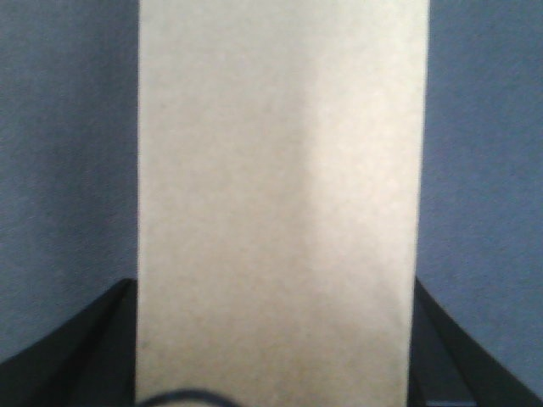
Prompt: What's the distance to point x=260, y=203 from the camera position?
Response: 78mm.

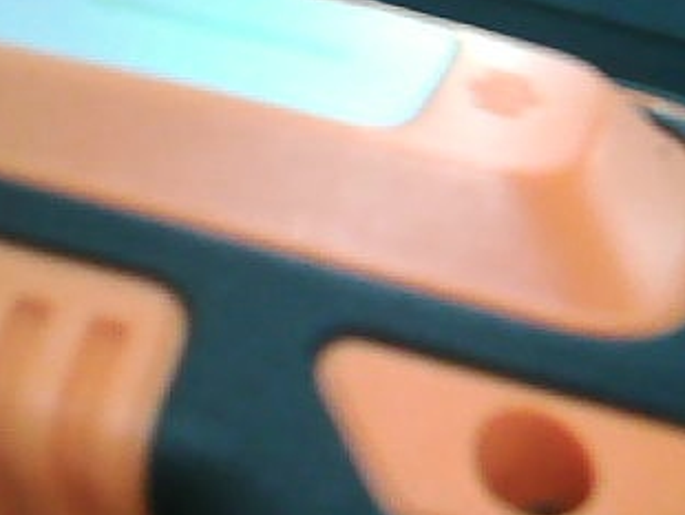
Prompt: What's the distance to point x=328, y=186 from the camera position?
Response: 67mm.

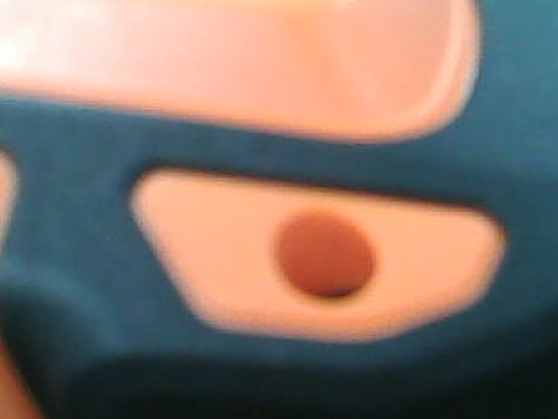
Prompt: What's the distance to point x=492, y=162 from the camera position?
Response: 58mm.

